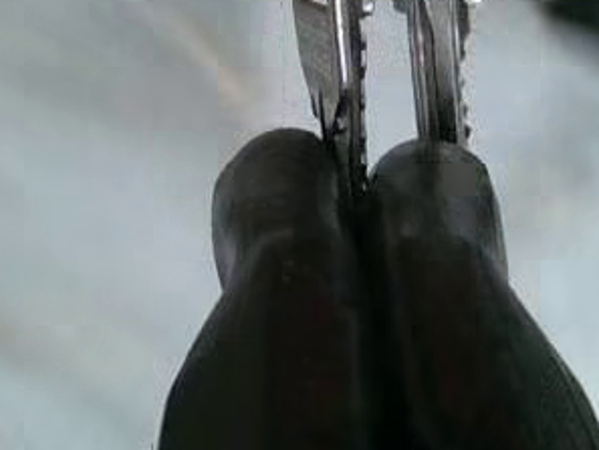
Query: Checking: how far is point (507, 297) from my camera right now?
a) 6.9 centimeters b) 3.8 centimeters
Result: a
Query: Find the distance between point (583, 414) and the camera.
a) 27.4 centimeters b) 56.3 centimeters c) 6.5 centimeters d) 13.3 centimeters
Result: c
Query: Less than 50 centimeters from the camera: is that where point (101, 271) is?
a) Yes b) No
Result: b
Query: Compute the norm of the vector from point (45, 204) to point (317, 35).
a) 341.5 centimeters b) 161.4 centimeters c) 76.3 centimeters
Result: c
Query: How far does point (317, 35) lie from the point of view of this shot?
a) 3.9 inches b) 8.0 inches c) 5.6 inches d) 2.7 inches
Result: a
